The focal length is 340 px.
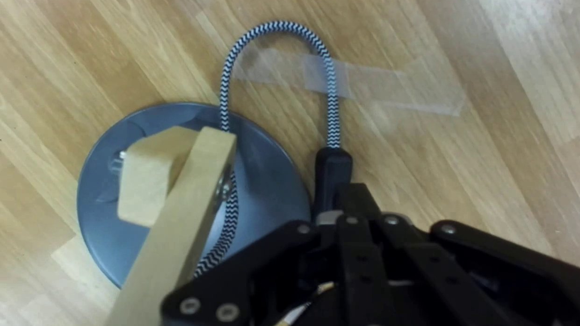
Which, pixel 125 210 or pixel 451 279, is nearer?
pixel 451 279

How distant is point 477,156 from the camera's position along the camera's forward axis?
19.9 cm

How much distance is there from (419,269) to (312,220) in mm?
115

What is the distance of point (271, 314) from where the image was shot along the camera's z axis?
10.5 centimetres

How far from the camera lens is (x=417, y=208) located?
20.9 centimetres

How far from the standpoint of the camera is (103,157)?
0.656ft

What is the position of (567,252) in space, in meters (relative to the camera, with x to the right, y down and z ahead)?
(0.172, 0.056, 0.212)

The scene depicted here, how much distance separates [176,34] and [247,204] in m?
0.103

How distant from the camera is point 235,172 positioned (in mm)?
200

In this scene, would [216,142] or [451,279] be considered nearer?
[451,279]

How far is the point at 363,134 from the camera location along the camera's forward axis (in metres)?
0.198

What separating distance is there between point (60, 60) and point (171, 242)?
0.478ft

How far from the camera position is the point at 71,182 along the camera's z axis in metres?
0.213

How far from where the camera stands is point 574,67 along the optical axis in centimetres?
18.4

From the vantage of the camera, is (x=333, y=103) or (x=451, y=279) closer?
(x=451, y=279)

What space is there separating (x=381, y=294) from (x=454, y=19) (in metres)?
0.159

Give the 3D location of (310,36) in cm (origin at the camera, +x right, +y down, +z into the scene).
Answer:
(1.1, -6.7, 18.0)

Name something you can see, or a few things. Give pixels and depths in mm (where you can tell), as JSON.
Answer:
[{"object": "braided cord", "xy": [331, 96]}, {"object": "dark switch", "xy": [333, 175], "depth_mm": 188}]
